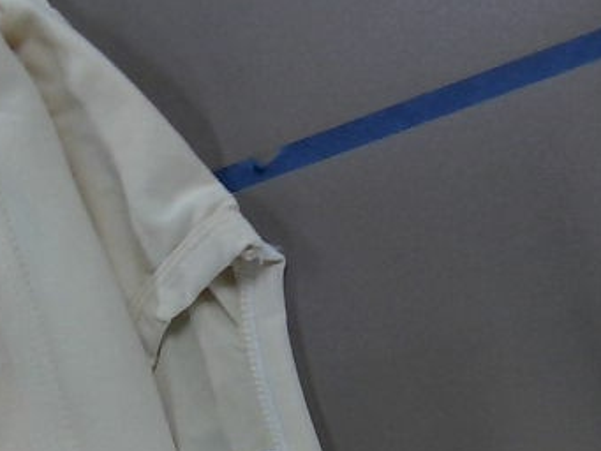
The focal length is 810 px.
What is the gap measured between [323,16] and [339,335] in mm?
116

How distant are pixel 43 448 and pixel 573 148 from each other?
0.22 metres

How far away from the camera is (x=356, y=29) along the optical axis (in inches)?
11.83

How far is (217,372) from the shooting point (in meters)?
0.29

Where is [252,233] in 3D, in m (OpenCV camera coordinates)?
(-0.017, 0.003, 0.284)

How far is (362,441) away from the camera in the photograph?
277 mm

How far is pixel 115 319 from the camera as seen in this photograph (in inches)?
11.34

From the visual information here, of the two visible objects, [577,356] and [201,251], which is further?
[201,251]

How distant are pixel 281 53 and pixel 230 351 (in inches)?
4.36

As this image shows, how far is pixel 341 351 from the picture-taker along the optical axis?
28.3cm

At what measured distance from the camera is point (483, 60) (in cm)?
28.9

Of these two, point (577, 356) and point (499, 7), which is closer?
point (577, 356)

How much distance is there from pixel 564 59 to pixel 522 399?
11.6 cm

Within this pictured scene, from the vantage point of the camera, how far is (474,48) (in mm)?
291

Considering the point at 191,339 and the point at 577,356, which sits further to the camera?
the point at 191,339

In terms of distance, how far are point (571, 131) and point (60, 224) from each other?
0.601ft

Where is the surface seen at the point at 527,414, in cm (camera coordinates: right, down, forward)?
(7.6, 6.3, 26.8)

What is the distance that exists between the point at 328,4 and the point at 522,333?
13.7cm

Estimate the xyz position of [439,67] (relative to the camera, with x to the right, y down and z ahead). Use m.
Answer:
(0.049, -0.055, 0.292)

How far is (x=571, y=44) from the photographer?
11.18 inches

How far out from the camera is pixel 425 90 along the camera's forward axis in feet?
0.96
